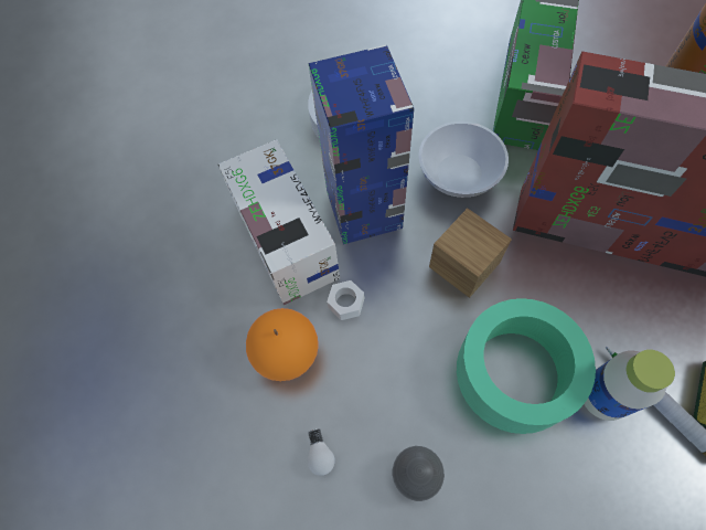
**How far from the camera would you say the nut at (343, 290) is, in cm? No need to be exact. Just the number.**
53

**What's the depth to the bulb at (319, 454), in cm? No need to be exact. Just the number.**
46

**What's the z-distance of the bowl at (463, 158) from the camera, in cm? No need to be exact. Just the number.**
60

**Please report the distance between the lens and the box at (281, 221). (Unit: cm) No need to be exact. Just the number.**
49

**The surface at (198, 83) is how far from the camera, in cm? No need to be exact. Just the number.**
67

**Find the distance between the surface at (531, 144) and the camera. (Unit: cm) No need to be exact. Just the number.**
60

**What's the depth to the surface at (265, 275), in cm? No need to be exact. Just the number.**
55

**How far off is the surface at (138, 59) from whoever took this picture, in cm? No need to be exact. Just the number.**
69

